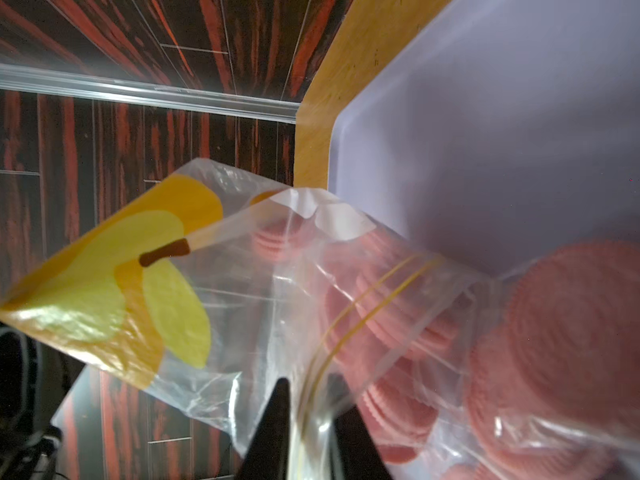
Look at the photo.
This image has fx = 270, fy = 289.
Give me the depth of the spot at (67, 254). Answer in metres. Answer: Maybe 0.125 metres.
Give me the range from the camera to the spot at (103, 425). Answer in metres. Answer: Somewhere near 0.712 metres.
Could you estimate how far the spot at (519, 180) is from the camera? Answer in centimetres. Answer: 11.3 centimetres or so.
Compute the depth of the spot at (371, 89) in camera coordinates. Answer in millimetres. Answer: The camera is 232 millimetres from the spot at (371, 89).
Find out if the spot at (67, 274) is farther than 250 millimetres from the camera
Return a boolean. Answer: False
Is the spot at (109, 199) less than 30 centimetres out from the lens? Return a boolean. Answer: False
